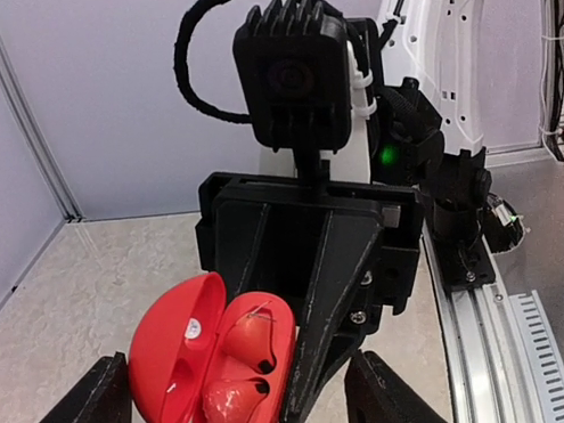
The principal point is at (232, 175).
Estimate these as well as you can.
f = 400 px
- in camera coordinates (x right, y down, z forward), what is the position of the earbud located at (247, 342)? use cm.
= (0.4, 4.4, 10.1)
